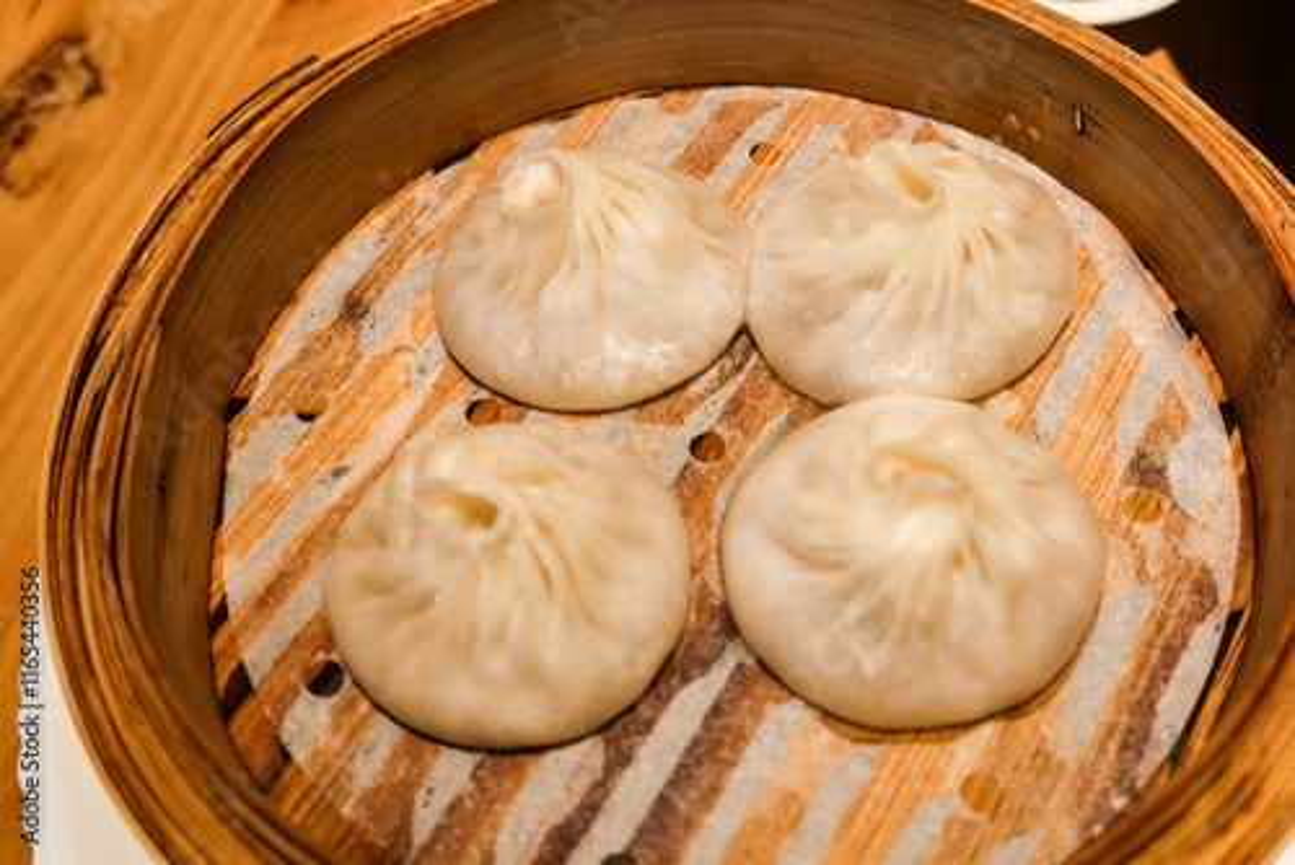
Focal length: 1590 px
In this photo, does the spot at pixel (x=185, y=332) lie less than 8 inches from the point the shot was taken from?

No

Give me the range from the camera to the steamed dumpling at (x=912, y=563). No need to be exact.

Roughly 9 inches

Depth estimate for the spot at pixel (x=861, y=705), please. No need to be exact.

Roughly 9 inches

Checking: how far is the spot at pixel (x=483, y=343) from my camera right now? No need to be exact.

Roughly 11 inches

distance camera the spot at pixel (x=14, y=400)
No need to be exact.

Roughly 12 inches

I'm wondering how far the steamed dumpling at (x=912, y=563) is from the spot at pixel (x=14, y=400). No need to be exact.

Roughly 7 inches

